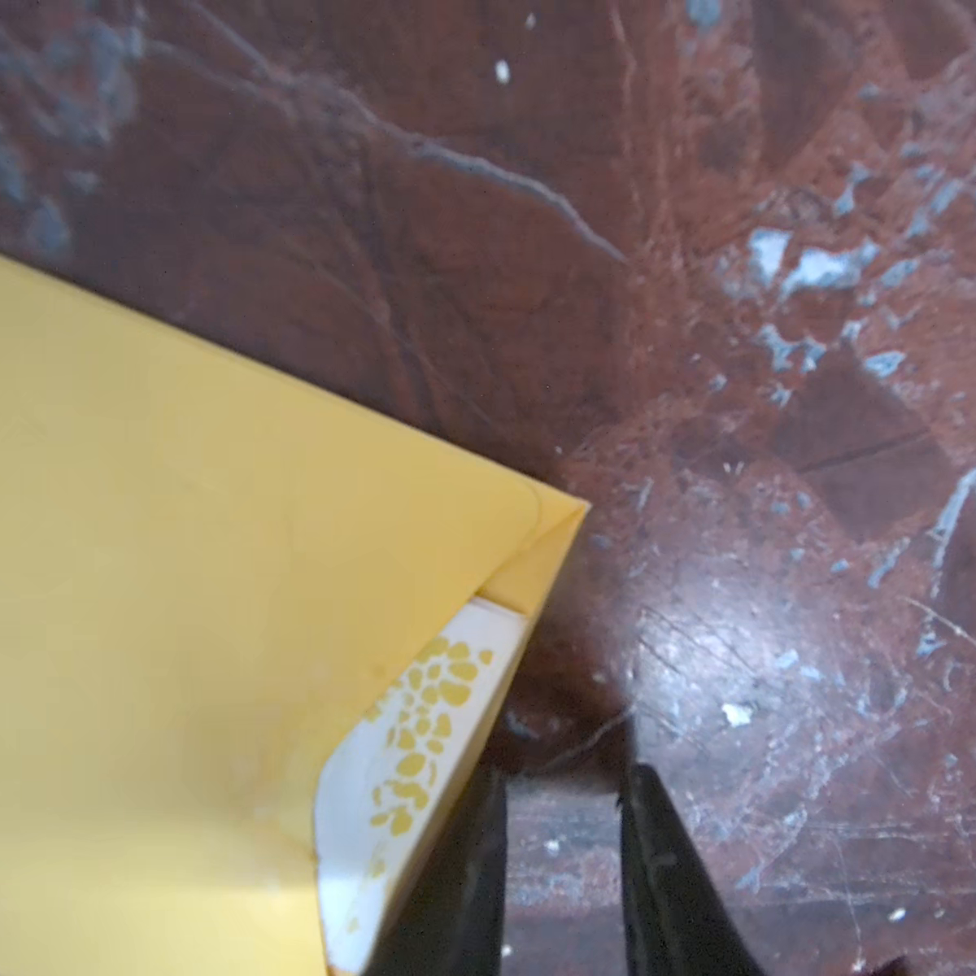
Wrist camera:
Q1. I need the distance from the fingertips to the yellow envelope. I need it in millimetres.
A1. 75

